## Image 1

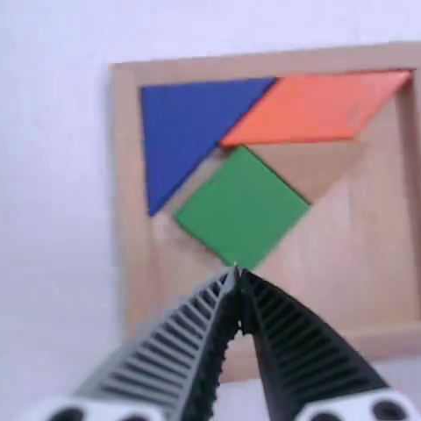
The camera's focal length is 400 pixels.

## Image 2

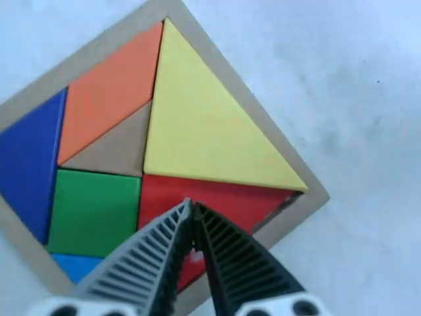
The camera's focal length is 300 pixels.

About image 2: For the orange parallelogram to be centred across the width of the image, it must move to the right.
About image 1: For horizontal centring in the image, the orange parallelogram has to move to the left.
